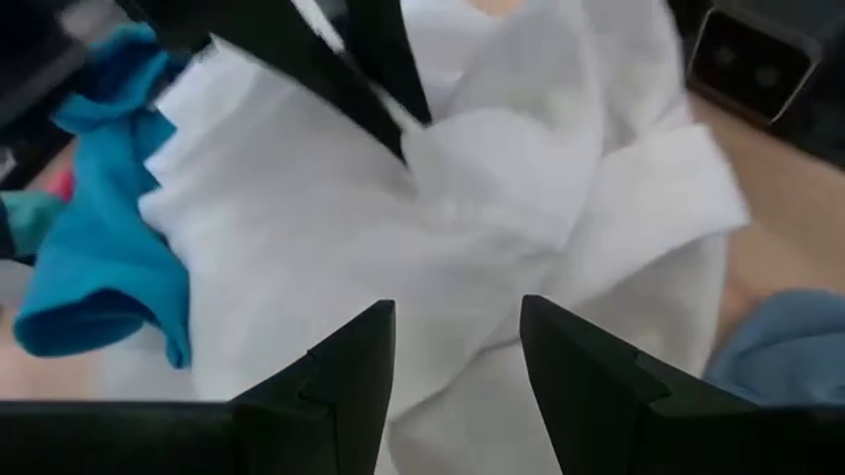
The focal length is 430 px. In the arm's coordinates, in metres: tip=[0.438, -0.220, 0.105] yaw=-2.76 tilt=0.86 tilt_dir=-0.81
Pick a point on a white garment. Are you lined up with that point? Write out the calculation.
White garment: pixel (561, 198)
Where the gripper would land if lowered straight down: (535, 368)
Gap right in the picture ≈ 0.028 m
Gap up in the picture ≈ 0.031 m
Picture right, in the arm's axes = (cos(yaw), sin(yaw)) = (cos(-2.76), sin(-2.76)) = (-0.928, -0.372)
Picture up, in the arm's axes = (-sin(yaw), cos(yaw)) = (0.372, -0.928)
Move = gap right · picture right + gap up · picture up = 0.028 · (-0.928, -0.372) + 0.031 · (0.372, -0.928) = (-0.014, -0.039) m
New position = tip + move = (0.438, -0.220) + (-0.014, -0.039) = (0.424, -0.259) m
Length of the move = √((-0.014)² + (-0.039)²) = 0.041 m
Lined up (within 0.02 m)? 0.041 ≥ 0.02, so no
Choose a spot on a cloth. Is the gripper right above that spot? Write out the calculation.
Cloth: pixel (110, 279)
Where the gripper would land if lowered straight down: (535, 368)
Gap right in the picture ≈ -0.181 m
Gap up in the picture ≈ 0.040 m
Picture right, in the arm's axes = (cos(yaw), sin(yaw)) = (cos(-2.76), sin(-2.76)) = (-0.928, -0.372)
Picture up, in the arm's axes = (-sin(yaw), cos(yaw)) = (0.372, -0.928)
Move = gap right · picture right + gap up · picture up = -0.181 · (-0.928, -0.372) + 0.040 · (0.372, -0.928) = (0.183, 0.030) m
New position = tip + move = (0.438, -0.220) + (0.183, 0.030) = (0.621, -0.190) m
Length of the move = √(0.183² + 0.030²) = 0.185 m
Lined up (within 0.02 m)? 0.185 ≥ 0.02, so no
